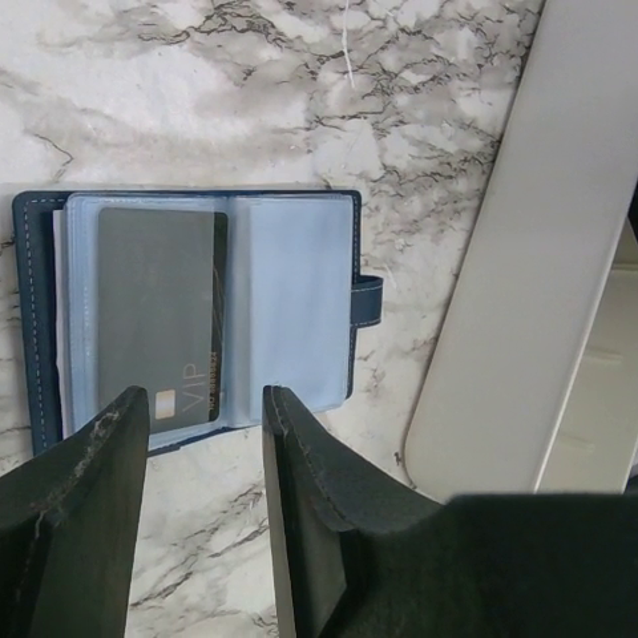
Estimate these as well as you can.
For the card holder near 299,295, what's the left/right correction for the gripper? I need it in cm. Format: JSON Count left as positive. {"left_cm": -3.5}
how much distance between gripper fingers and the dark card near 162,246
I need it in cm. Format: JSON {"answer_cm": 8.0}
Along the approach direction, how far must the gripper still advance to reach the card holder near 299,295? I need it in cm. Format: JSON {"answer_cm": 8.7}
